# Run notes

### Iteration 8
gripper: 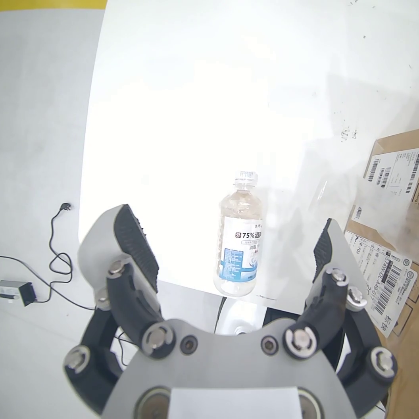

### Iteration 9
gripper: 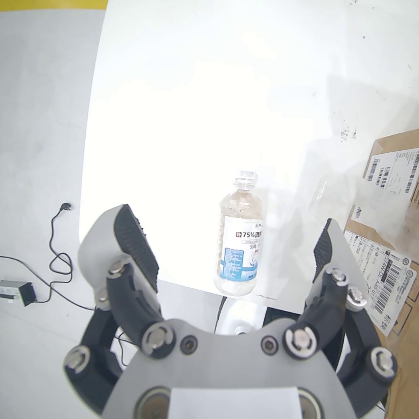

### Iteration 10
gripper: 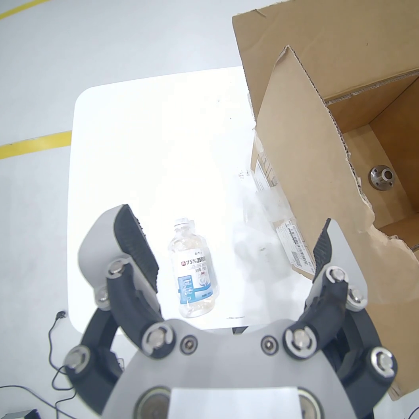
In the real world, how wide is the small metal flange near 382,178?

about 5.9 centimetres

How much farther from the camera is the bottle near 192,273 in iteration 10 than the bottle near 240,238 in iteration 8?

7.9 centimetres

